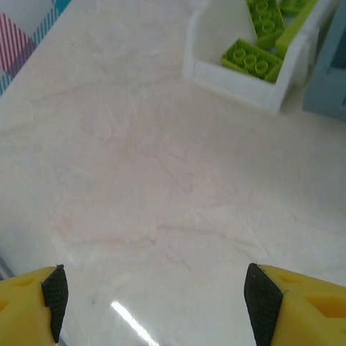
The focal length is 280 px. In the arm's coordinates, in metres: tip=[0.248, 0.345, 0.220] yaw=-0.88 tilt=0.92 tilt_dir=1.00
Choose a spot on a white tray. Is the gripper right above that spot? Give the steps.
White tray: at (212, 43)
Where the gripper would land: (236, 287)
Error right in the picture ≈ 0.011 m (as if seen from straight overhead; perspective puts the point's pixel left of the landing spot)
Error up in the picture ≈ 0.265 m
Picture right, in the arm's axes = (cos(yaw), sin(yaw)) = (cos(-0.88), sin(-0.88)) = (0.637, -0.771)
Picture up, in the arm's axes = (-sin(yaw), cos(yaw)) = (0.771, 0.637)
Move = error right × picture right + error up × picture up = 0.011 × (0.637, -0.771) + 0.265 × (0.771, 0.637) = (0.211, 0.160) m
Goal = tip + move = (0.248, 0.345) + (0.211, 0.160) = (0.459, 0.505) m
Length of the move = √(0.211² + 0.160²) = 0.265 m
Lined up (within 0.02 m)? 0.265 ≥ 0.02, so no
